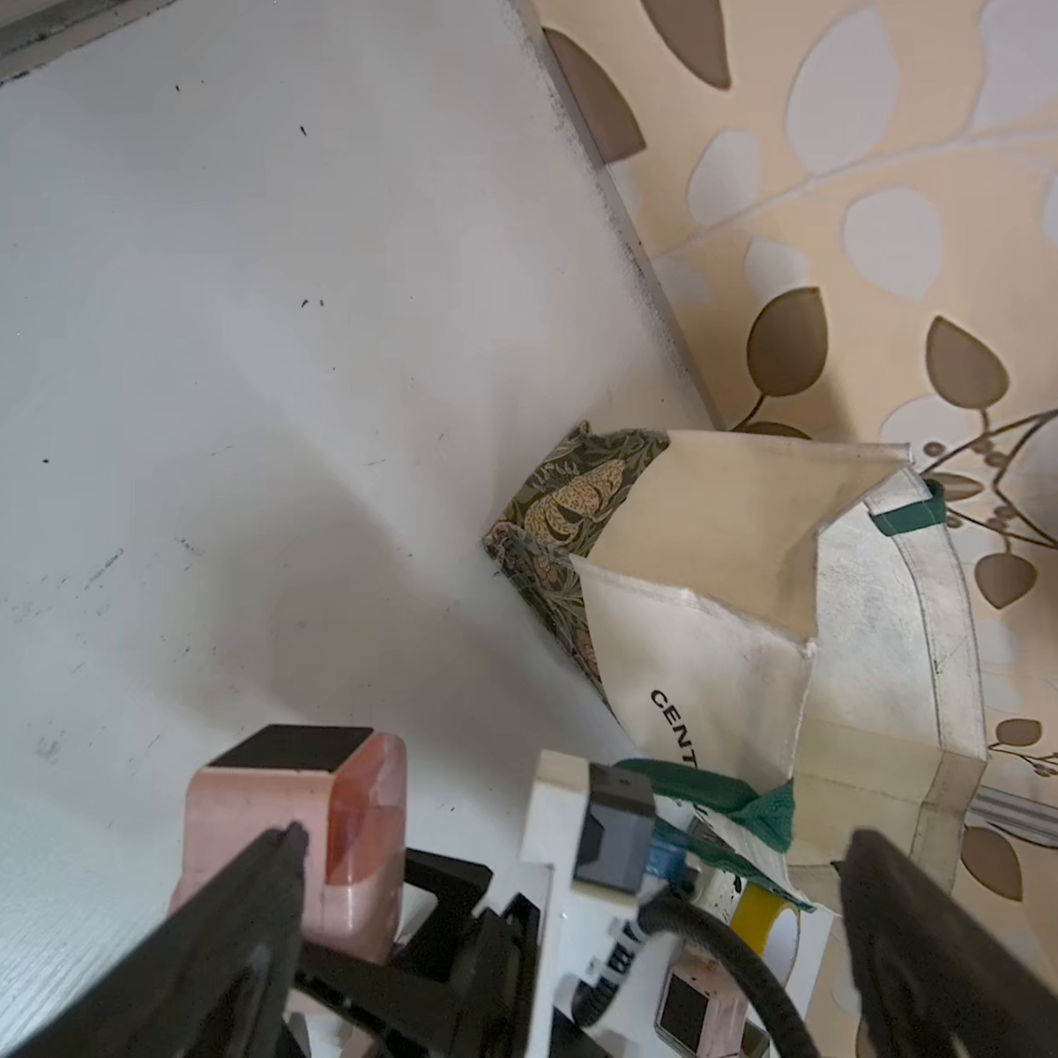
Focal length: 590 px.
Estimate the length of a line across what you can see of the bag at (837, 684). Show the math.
Real size ~ 34.5 cm
Edge pixels: (643, 430), (958, 842)
Size in the image = sqrt((958 - 643)**2 + (842 - 430)**2) = 519 px
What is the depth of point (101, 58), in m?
0.255
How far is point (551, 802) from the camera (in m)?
0.203
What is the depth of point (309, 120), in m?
0.315
